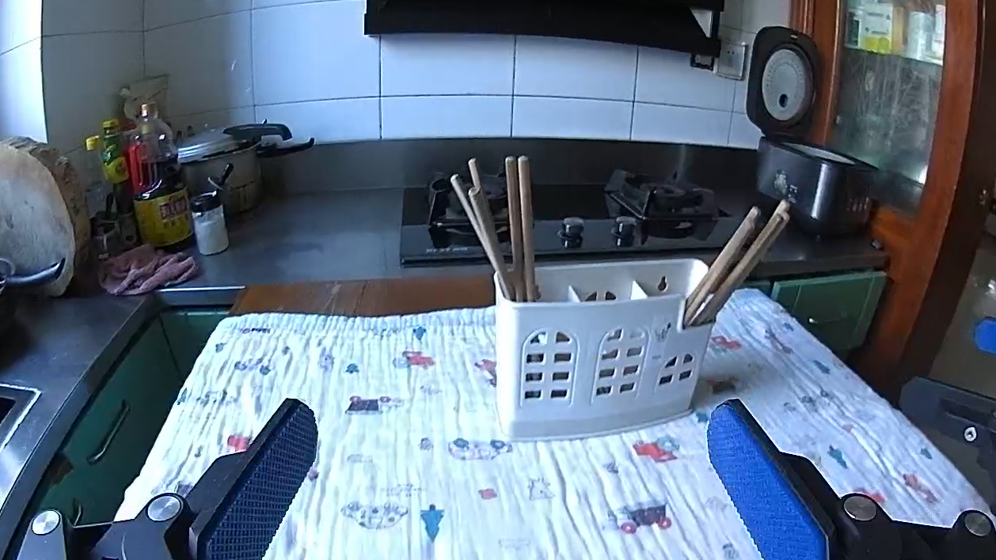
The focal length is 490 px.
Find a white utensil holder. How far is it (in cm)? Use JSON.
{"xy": [597, 357], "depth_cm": 38.7}
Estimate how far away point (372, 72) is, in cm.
107.5
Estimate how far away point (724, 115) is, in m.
1.283
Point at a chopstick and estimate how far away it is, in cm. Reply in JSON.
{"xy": [747, 228], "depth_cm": 32.2}
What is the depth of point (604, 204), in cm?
111.2
